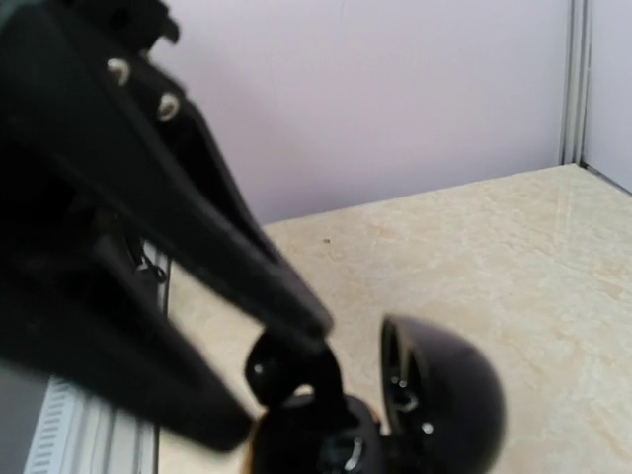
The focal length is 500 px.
**What depth does the camera see the surface at <259, 20> at in cm?**
In camera coordinates, the surface at <259, 20> has a depth of 68.1 cm.

**What depth does the camera see the surface at <58, 32> at in cm?**
In camera coordinates, the surface at <58, 32> has a depth of 7.1 cm.

**What depth does the camera see the surface at <309, 57> at in cm?**
In camera coordinates, the surface at <309, 57> has a depth of 72.1 cm.

**What depth does the camera see the surface at <612, 30> at in cm?**
In camera coordinates, the surface at <612, 30> has a depth of 70.7 cm.

